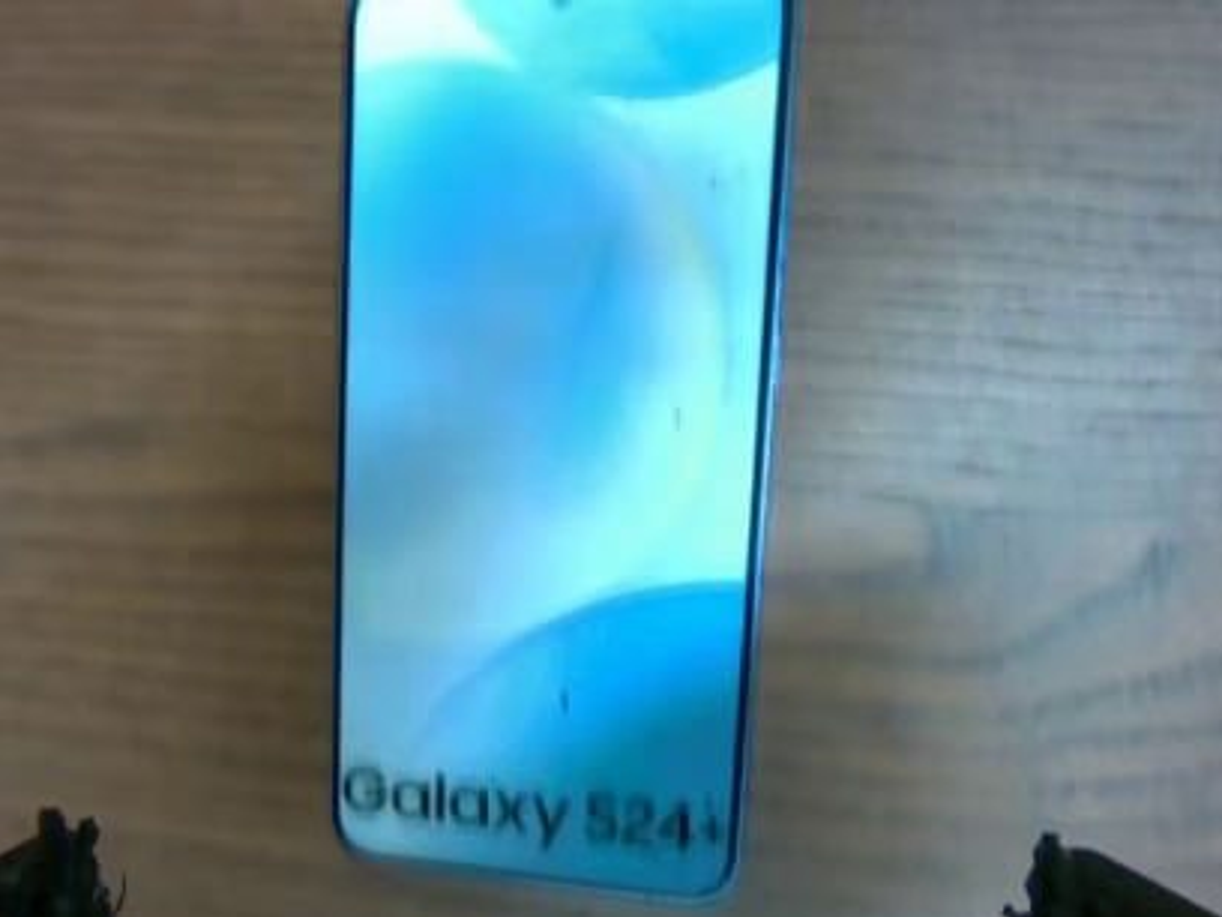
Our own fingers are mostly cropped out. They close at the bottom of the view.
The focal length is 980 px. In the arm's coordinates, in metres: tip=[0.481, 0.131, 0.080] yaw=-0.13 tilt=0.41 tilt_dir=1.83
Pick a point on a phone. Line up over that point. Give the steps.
Phone: at (567, 124)
Going straight down, the gripper lands at: (639, 699)
Gap right in the image ≈ -0.013 m
Gap up in the image ≈ 0.098 m
Image right, in the arm's axes = (cos(yaw), sin(yaw)) = (cos(-0.13), sin(-0.13)) = (0.992, -0.130)
Image up, in the arm's axes = (-sin(yaw), cos(yaw)) = (0.130, 0.992)
Move = gap right × image right + gap up × image up = -0.013 × (0.992, -0.130) + 0.098 × (0.130, 0.992) = (0.000, 0.099) m
New position = tip + move = (0.481, 0.131) + (0.000, 0.099) = (0.481, 0.230) m
Length of the move = √(0.000² + 0.099²) = 0.099 m
Lined up to begin with (within 0.02 m)? 0.099 ≥ 0.02, so no
